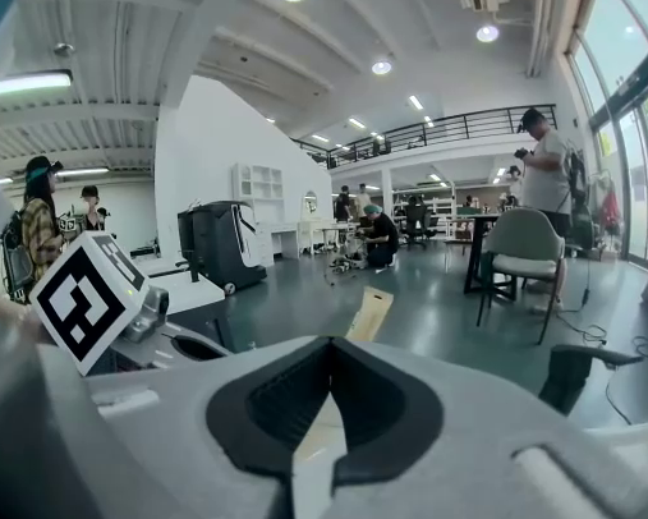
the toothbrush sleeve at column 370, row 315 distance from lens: 10.8 in.
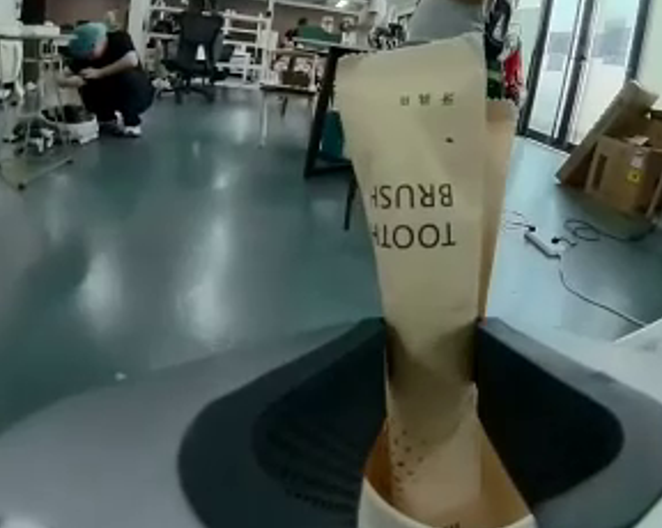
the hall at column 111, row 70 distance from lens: 78.7 in.
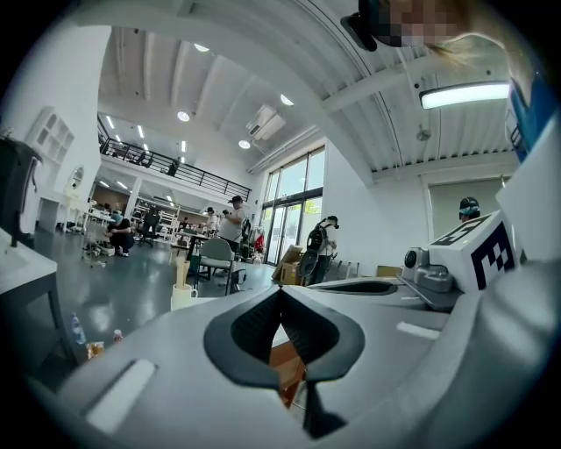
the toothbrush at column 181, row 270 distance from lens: 19.5 in.
